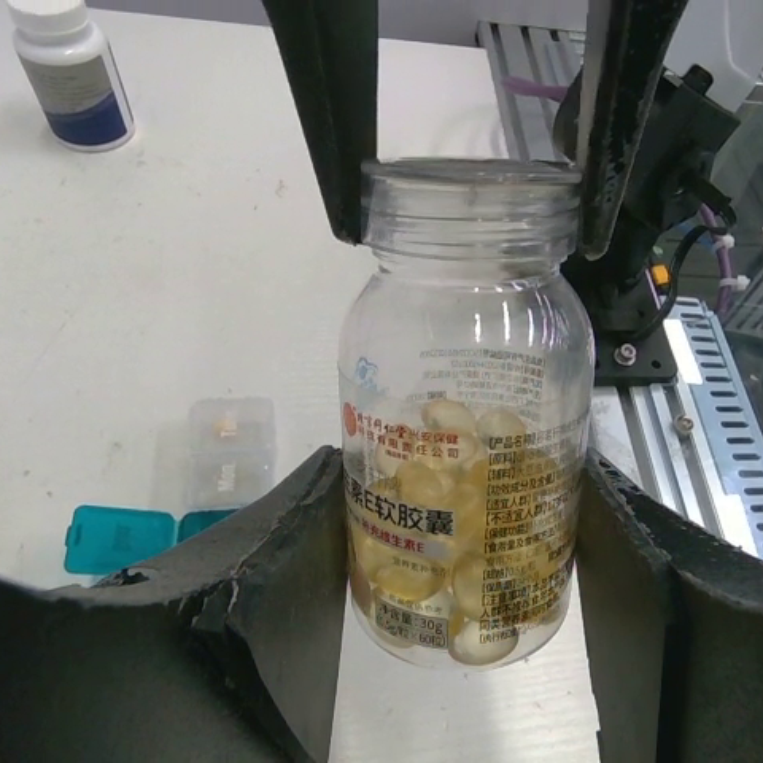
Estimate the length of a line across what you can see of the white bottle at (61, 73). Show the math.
Actual span ~ 5.0 cm
Opposite edges: (34, 86), (110, 52)
Span in pixels = sqrt((110 - 34)**2 + (86 - 52)**2) = 83 px
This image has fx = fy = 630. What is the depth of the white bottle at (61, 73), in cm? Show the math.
Depth = focal length * actual span / span in pixels = 630 * 5.0 / 83 = 38.0 cm
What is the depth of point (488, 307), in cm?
10.4
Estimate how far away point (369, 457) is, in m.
0.112
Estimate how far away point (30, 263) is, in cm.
35.7
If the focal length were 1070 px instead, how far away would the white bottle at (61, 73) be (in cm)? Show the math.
Depth = focal length * actual span / span in pixels = 1070 * 5.0 / 83 = 64.5 cm
